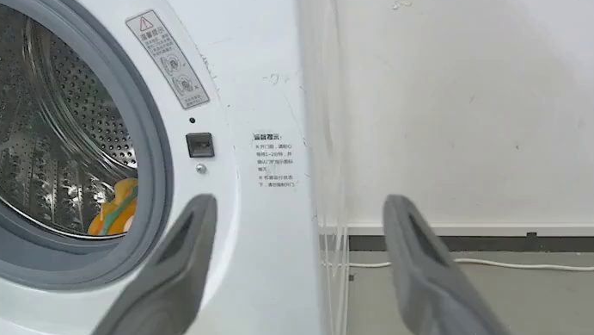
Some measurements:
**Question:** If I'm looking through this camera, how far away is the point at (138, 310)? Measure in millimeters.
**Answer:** 74 mm.

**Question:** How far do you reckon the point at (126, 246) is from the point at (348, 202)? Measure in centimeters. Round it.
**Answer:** 60 cm.

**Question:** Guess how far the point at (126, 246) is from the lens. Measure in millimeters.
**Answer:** 414 mm.

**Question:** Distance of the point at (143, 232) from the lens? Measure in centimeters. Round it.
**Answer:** 40 cm.

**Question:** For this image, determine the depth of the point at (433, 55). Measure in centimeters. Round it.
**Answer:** 79 cm.

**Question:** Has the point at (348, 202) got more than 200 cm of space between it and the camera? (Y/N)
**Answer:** N.

